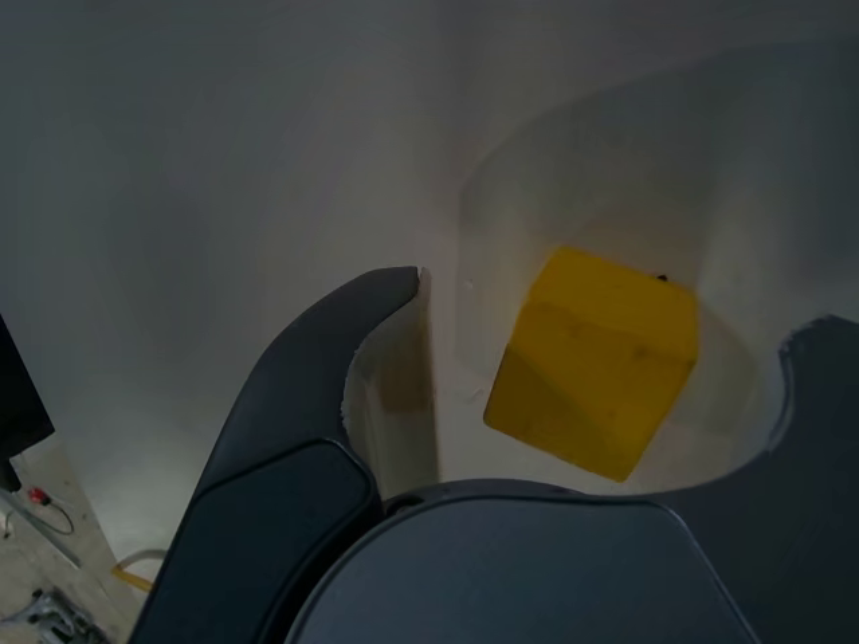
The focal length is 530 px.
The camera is 14.7 cm above the table.
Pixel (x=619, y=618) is 11.1 cm above the table.
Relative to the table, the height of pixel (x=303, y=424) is 9.8 cm.
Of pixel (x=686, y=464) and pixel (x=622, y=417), pixel (x=622, y=417) is higher.
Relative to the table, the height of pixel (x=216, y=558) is 11.9 cm.
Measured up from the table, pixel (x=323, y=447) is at 10.1 cm.
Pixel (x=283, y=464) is 10.5 cm above the table.
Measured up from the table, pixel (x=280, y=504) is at 11.0 cm.
